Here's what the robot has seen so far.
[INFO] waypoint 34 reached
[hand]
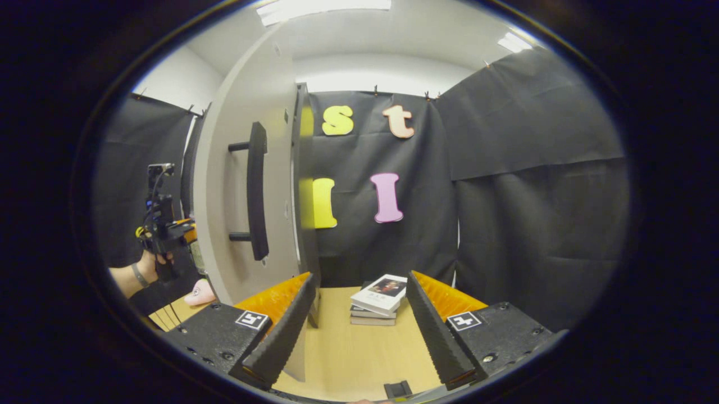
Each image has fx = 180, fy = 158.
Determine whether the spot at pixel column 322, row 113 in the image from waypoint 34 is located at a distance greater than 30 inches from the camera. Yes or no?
yes
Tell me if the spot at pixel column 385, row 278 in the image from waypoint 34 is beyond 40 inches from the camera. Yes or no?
no
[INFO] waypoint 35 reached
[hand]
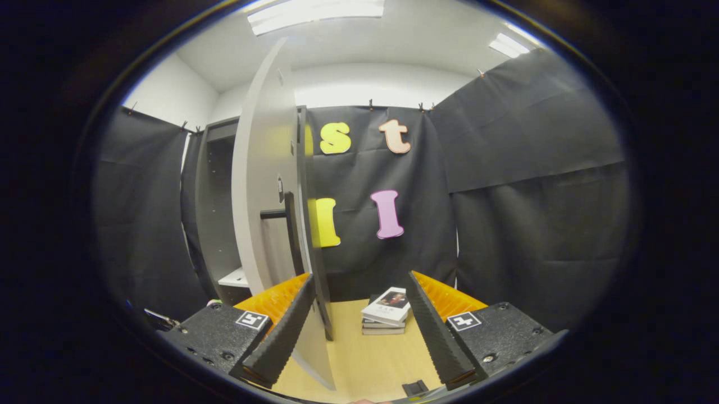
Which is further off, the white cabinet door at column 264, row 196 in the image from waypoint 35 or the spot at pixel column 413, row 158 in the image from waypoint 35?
Looks like the spot at pixel column 413, row 158 in the image from waypoint 35.
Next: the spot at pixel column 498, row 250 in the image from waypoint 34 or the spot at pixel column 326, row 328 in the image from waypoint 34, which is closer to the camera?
The nearer one is the spot at pixel column 326, row 328 in the image from waypoint 34.
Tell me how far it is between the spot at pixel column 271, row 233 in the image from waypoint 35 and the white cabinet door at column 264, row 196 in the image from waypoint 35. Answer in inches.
Just about 1.9 inches.
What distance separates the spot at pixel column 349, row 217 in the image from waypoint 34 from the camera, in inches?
Estimated at 36.5 inches.
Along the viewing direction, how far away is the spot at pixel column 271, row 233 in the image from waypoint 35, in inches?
It's 7.2 inches away.
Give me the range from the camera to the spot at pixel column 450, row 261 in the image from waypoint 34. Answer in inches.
Roughly 36.6 inches from the viewpoint.
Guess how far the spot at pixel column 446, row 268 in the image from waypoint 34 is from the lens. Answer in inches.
36.9 inches.
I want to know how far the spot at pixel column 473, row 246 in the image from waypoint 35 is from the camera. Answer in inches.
Somewhere near 32.7 inches.
